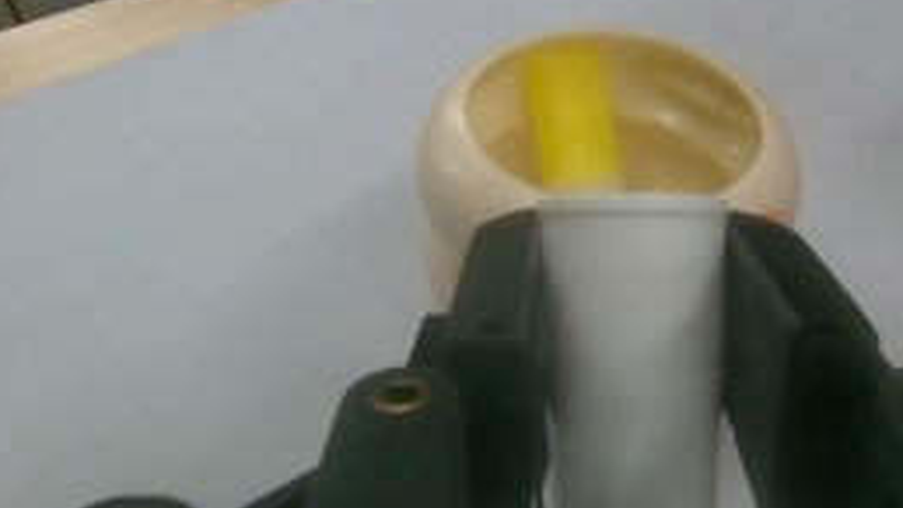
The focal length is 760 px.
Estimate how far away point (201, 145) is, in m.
0.326
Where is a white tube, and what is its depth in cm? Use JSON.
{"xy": [631, 246], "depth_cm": 9.0}
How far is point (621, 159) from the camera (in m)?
0.247
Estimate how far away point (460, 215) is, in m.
0.181
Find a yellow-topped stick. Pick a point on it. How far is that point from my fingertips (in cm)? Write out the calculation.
Where the fingertips would meet: at (622, 278), depth ≈ 11.4 cm
Yellow-topped stick: at (568, 103), depth ≈ 22.5 cm
Ahead = object depth − fingertip depth = 22.5 − 11.4 = 11.1 cm
Right of the fingertips ≈ -0.6 cm
Down from the fingertips ≈ -4.4 cm
Distance = √(ahead² + right² + down²) = √(11.1² + (-0.6)² + (-4.4)²) = 12.0 cm
